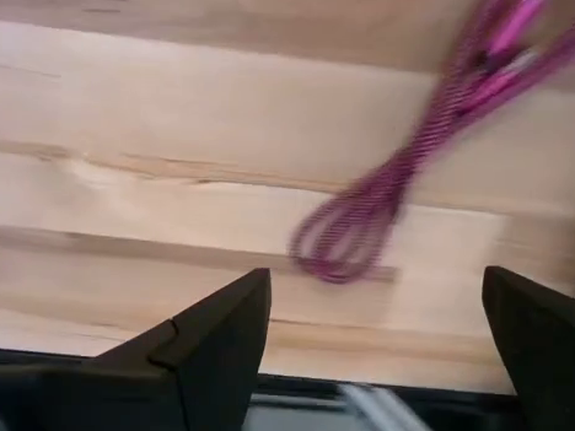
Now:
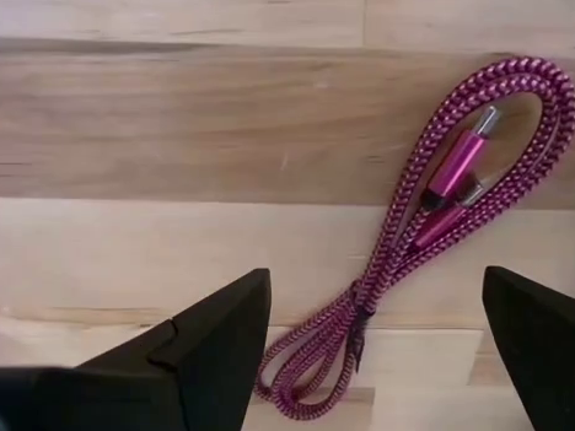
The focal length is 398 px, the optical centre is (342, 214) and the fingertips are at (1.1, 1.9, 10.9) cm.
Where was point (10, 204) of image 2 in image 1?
[109, 41]
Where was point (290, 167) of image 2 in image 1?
[360, 28]
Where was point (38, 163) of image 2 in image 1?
[140, 2]
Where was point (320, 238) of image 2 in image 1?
[373, 104]
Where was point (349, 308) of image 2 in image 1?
[388, 180]
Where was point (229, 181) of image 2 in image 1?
[304, 37]
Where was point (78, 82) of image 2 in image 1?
out of view
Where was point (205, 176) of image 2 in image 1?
[285, 29]
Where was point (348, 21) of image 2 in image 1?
out of view
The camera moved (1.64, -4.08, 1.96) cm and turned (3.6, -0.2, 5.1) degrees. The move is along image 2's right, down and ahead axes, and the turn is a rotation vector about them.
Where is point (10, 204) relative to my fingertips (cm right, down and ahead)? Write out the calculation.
Match in image 1: (109, 41)
Lens distortion: small
Corrected for the turn = (109, 41) rotated by (-3.6, 0.2, -5.1) degrees = (103, 91)
Parallax in y = 91 - 204 = -113 px
Pixels from centre = 91 - 214 = -123 px
Depth = (focal length * move down - pixels from centre * move ahead) / parallax = (398 * (-4.08) - (-123) * 1.96) / (-113) = (-1623.84 - (-241.08)) / (-113) = -1382.76 / (-113) = 12.2 cm
Right of the camera = (x - centre x) * depth / focal length = (10 - 342) * 12.2 / 398 = -10.2 cm
Down from the camera = (y - centre y) * depth / focal length = (204 - 214) * 12.2 / 398 = -0.3 cm
Offset = (right, down, depth) - fingertips = (-10.2, -0.3, 12.2) - (1.1, 1.9, 10.9) = (-11.3, -2.2, 1.3) cm
Between the fingers? no
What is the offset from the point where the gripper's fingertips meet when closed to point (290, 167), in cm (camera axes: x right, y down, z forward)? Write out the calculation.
Match in image 1: (360, 28)
Lens distortion: small
Corrected for the turn = (360, 28) rotated by (-3.6, 0.2, -5.1) degrees = (346, 57)
Parallax in y = 57 - 167 = -110 px
Pixels from centre = 57 - 214 = -157 px
Depth = (focal length * move down - pixels from centre * move ahead) / parallax = (398 * (-4.08) - (-157) * 1.96) / (-110) = (-1623.84 - (-307.72)) / (-110) = -1316.12 / (-110) = 12.0 cm
Right of the camera = (x - centre x) * depth / focal length = (290 - 342) * 12.0 / 398 = -1.6 cm
Down from the camera = (y - centre y) * depth / focal length = (167 - 214) * 12.0 / 398 = -1.4 cm
Offset = (right, down, depth) - fingertips = (-1.6, -1.4, 12.0) - (1.1, 1.9, 10.9) = (-2.7, -3.3, 1.1) cm
Between the fingers? no
